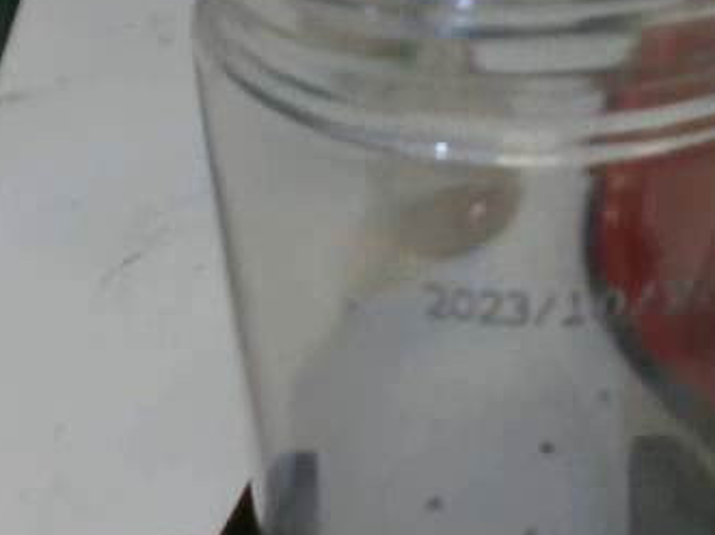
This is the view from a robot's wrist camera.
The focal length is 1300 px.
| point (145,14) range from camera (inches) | 21.3 |
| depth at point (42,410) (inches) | 15.9 |
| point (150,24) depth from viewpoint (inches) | 21.0 |
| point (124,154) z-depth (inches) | 18.8 |
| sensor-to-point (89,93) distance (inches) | 20.6 |
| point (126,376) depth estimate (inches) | 15.4 |
